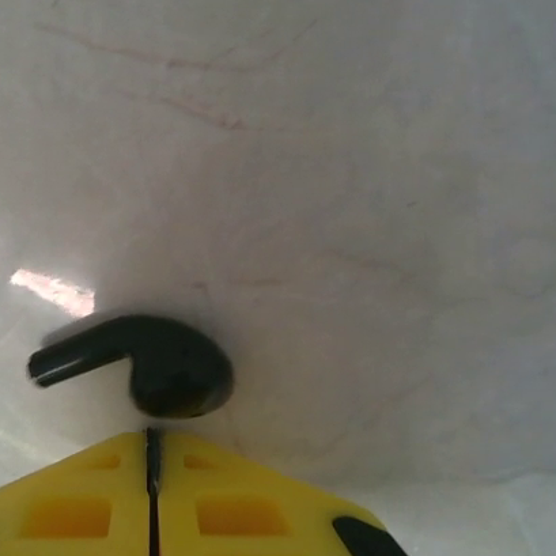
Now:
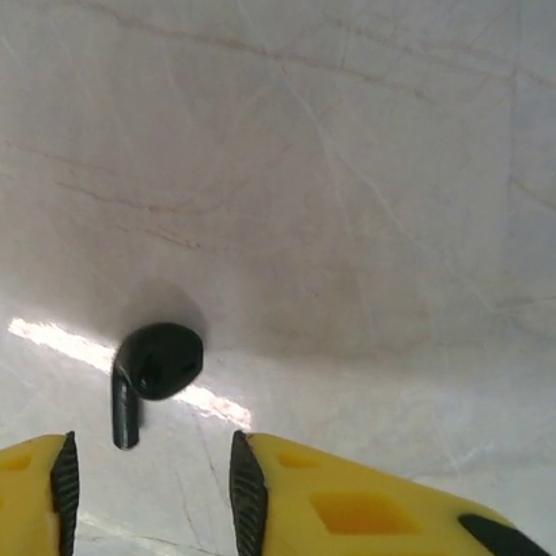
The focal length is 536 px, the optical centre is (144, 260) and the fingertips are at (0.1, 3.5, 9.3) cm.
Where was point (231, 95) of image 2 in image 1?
out of view
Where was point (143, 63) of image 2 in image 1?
out of view
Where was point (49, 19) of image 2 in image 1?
out of view
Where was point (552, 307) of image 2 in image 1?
out of view
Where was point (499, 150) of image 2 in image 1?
out of view
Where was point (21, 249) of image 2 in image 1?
out of view
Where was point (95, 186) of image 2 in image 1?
[89, 28]
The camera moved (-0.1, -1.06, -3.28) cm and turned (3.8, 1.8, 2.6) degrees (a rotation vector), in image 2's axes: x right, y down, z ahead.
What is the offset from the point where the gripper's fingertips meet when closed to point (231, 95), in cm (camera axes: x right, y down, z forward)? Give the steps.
Same point in image 1: out of view, so can't triangulate
Estimated depth ≈ 9.3 cm
Right of the camera = (x - centre x) · depth / focal length = (231 - 144) · 9.3 / 536 = 1.5 cm
Down from the camera = (y - centre y) · depth / focal length = (95 - 260) · 9.3 / 536 = -2.9 cm
Offset = (right, down, depth) - fingertips = (1.5, -2.9, 9.3) - (0.1, 3.5, 9.3) = (1.4, -6.4, 0.0) cm
Is that point where the fingertips would close? no
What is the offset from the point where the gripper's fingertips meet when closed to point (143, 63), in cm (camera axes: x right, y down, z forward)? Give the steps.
Same point in image 1: out of view, so can't triangulate
Estimated depth ≈ 9.3 cm
Right of the camera = (x - centre x) · depth / focal length = (143 - 144) · 9.3 / 536 = 0.0 cm
Down from the camera = (y - centre y) · depth / focal length = (63 - 260) · 9.3 / 536 = -3.4 cm
Offset = (right, down, depth) - fingertips = (0.0, -3.4, 9.3) - (0.1, 3.5, 9.3) = (-0.1, -6.9, 0.0) cm
Is that point where the fingertips would close? no
